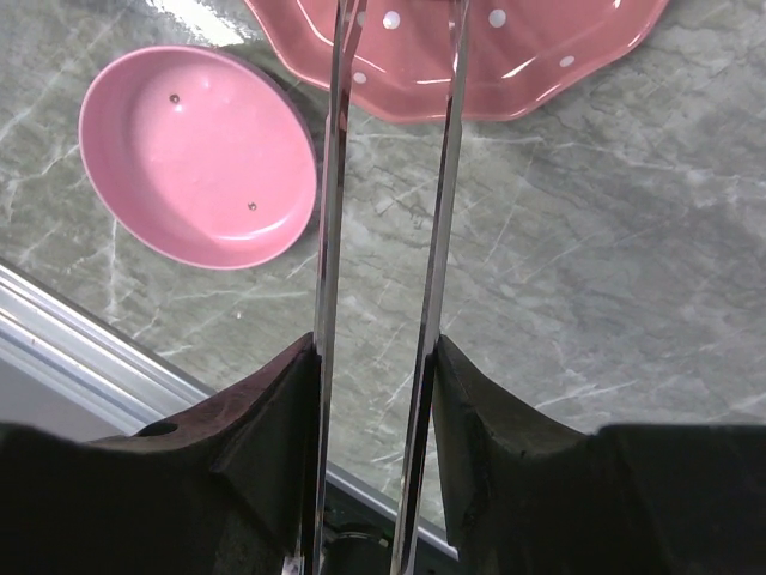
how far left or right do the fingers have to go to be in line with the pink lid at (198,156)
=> left: 9.7 cm
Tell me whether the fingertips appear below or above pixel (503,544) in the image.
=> above
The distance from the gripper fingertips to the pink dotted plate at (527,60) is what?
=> 13.6 cm
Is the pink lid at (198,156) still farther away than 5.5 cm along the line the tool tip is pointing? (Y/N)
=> Y
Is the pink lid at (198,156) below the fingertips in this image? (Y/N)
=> N
